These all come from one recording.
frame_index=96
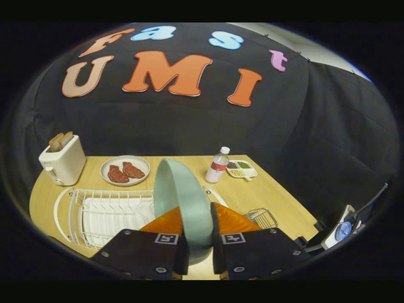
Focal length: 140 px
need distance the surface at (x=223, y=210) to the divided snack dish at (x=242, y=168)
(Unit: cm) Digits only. 57.4
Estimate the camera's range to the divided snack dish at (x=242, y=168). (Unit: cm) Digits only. 65.6
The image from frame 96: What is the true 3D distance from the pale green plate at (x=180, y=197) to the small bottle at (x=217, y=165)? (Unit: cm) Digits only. 38.7
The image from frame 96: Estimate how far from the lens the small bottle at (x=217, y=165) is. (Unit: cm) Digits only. 47.5
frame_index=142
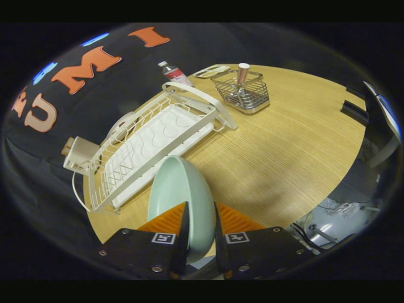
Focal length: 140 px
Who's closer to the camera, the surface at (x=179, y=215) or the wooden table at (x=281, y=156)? surface at (x=179, y=215)
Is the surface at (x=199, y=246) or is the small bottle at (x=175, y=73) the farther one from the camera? small bottle at (x=175, y=73)
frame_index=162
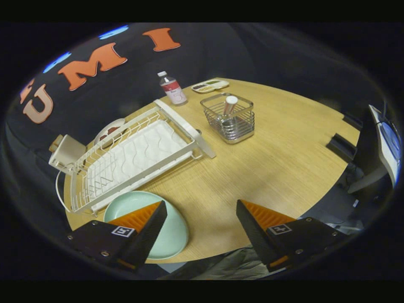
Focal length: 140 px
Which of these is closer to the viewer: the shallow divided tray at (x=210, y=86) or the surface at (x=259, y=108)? surface at (x=259, y=108)
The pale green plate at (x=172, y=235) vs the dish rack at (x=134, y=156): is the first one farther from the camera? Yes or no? no
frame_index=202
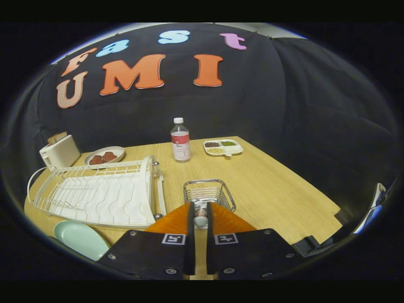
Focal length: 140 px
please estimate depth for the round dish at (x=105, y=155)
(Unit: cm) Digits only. 51.0
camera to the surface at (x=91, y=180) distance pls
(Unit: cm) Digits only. 35.0
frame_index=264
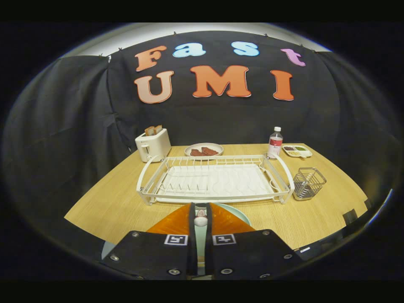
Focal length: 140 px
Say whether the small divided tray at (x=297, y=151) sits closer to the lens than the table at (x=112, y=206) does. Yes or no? no
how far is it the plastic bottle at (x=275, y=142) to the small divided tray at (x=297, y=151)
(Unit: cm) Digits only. 22.4
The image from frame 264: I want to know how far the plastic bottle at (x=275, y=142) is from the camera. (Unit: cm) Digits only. 54.9
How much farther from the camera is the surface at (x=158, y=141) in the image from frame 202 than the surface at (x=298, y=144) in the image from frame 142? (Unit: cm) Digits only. 51.9
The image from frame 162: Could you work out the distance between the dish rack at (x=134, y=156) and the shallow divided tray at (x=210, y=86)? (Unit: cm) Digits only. 47.5
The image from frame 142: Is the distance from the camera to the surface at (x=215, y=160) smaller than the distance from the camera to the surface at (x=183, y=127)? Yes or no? yes
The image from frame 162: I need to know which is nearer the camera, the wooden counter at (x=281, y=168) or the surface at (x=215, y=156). wooden counter at (x=281, y=168)
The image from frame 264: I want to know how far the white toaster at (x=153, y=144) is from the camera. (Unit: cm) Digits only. 58.8
